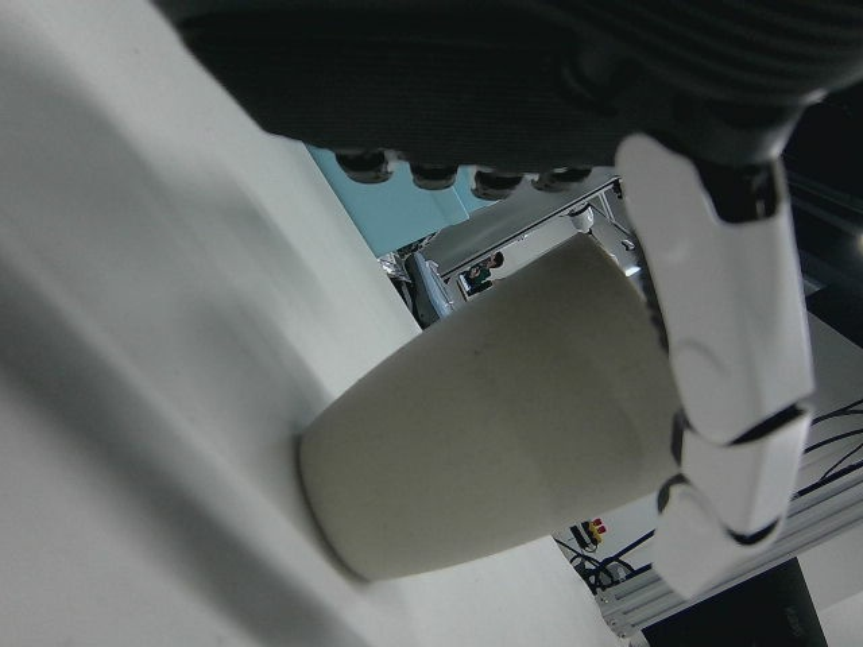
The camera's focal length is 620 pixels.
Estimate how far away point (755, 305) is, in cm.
7.3
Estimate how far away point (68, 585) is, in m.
0.093
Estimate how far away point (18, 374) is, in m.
0.104
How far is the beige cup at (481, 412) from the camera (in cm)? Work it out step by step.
Physical span ≈ 6.5 cm
Edge pixels: (430, 327), (552, 531)
Span in pixels = √((552 − 430)² + (531 − 327)²) = 238 px
Distance from the camera = focal length × physical span ÷ span in pixels = 620 × 6.5 ÷ 238 = 16.9 cm
